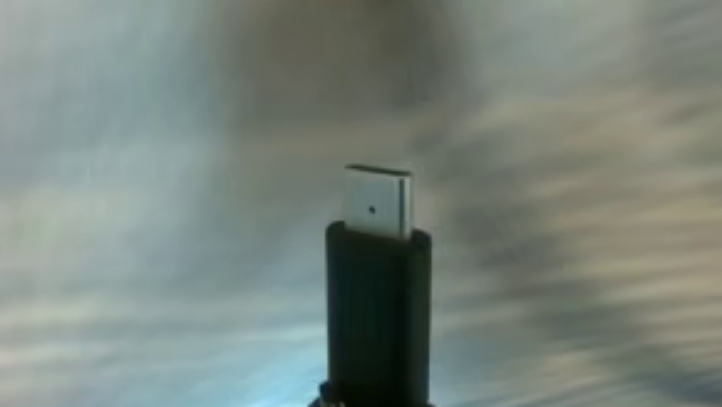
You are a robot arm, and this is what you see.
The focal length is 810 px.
Q: Looking at this photo, would you say the surface at (x=385, y=358) is nearer to the camera than the surface at (x=241, y=346)?
A: Yep.
Q: Work out how far the surface at (x=681, y=1) is from the camera's viewpoint. Tell me briefly.
A: Around 16.3cm.
Q: Which sits closer to the camera, the surface at (x=490, y=16) or the surface at (x=194, y=383), in this frame? Tell me briefly.
A: It's the surface at (x=490, y=16).
